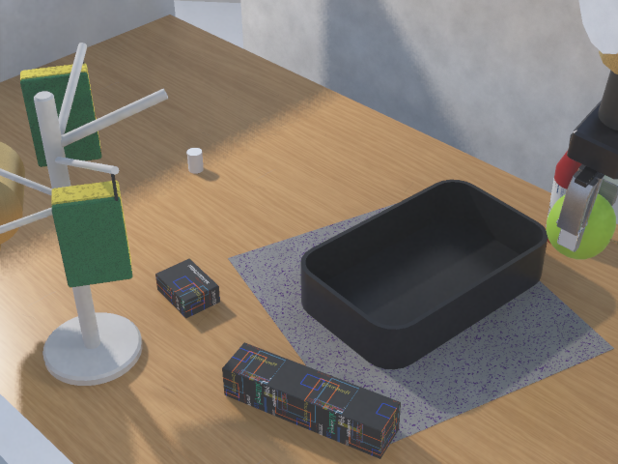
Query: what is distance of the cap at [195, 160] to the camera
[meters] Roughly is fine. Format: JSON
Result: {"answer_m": 1.4}
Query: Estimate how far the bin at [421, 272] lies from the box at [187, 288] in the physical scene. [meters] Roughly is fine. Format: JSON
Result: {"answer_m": 0.3}
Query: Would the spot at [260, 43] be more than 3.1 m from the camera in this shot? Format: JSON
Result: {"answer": false}
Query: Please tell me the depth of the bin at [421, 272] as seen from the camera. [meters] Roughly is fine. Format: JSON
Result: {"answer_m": 1.2}
